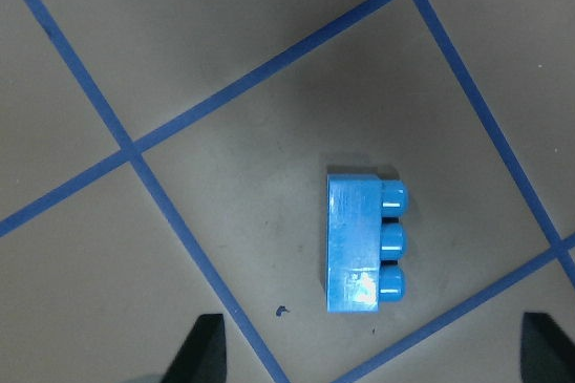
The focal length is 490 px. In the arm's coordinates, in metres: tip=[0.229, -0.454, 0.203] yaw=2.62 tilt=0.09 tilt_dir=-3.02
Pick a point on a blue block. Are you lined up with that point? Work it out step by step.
Blue block: at (360, 242)
Going straight down, the gripper lands at: (341, 214)
Gap right in the image: about 0.013 m
Gap up in the image: about -0.020 m
Image right, in the arm's axes = (cos(yaw), sin(yaw)) = (cos(2.62), sin(2.62)) = (-0.867, 0.498)
Image up, in the arm's axes = (-sin(yaw), cos(yaw)) = (-0.498, -0.867)
Move = gap right * image right + gap up * image up = 0.013 * (-0.867, 0.498) + (-0.020) * (-0.498, -0.867) = (-0.001, 0.024) m
Goal = tip + move = (0.229, -0.454) + (-0.001, 0.024) = (0.228, -0.430) m
Length of the move = sqrt((-0.001)^2 + 0.024^2) = 0.024 m
Lined up (within 0.02 m)? 0.024 >= 0.02, so no
